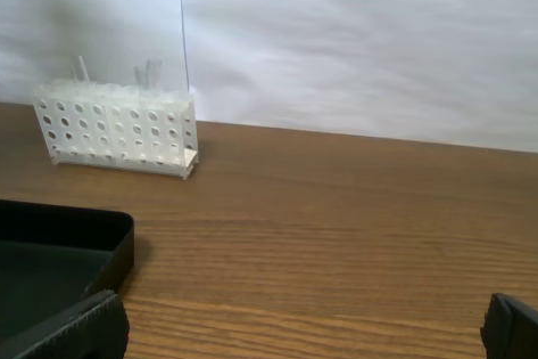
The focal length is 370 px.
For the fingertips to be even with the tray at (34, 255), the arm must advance 19.3cm.
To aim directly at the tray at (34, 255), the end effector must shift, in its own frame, down.
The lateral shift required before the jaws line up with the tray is 24.8cm left.
